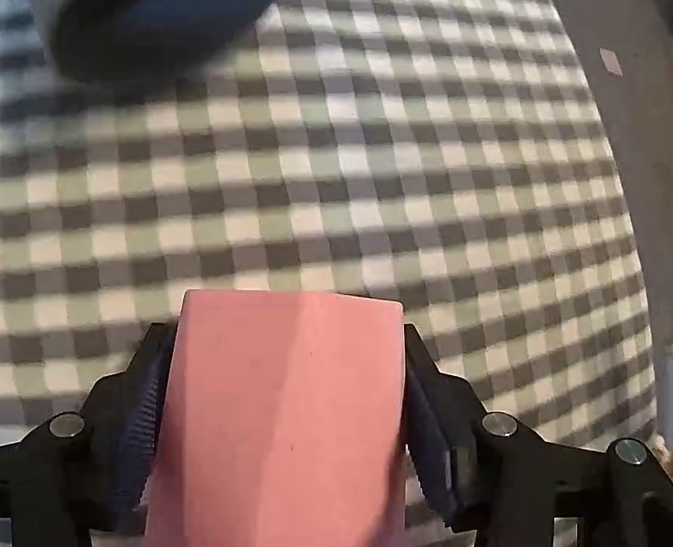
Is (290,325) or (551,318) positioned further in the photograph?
(551,318)

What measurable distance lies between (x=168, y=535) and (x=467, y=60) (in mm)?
194

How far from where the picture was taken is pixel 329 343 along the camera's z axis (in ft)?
0.307

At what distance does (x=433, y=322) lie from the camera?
6.18 inches

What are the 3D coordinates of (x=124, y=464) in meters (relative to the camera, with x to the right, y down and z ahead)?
(-0.036, 0.035, 0.074)

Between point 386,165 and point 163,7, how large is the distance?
0.095 meters

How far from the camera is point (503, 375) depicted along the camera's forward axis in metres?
0.164

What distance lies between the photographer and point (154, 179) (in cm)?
13.3

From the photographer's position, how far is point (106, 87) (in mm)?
129

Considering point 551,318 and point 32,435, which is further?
point 551,318

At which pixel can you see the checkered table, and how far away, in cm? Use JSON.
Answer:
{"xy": [221, 179], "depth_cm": 13.9}

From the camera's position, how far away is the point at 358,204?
153 millimetres

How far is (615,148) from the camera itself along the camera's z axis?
95.6 centimetres

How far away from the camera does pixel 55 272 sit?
120mm

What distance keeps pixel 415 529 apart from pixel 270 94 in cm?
15.7

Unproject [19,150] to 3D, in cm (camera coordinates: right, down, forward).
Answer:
(-9.8, -3.6, 11.8)

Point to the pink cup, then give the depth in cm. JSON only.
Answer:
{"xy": [280, 463], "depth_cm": 8.4}

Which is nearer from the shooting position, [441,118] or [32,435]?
[32,435]

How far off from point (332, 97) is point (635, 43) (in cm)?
143.0
